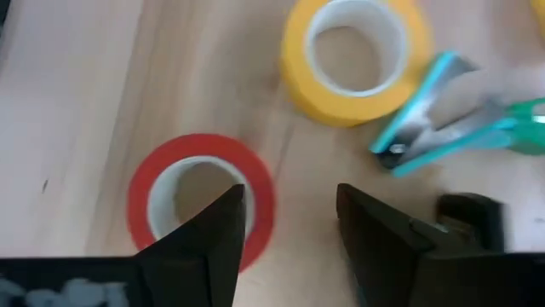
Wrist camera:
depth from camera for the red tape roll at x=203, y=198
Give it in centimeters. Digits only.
12.8
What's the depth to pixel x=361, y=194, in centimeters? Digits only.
9.6
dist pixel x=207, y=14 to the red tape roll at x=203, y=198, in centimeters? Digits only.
8.8
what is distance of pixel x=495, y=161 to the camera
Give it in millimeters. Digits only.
134
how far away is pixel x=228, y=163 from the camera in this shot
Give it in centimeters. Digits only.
11.1
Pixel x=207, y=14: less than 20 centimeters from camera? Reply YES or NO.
YES.
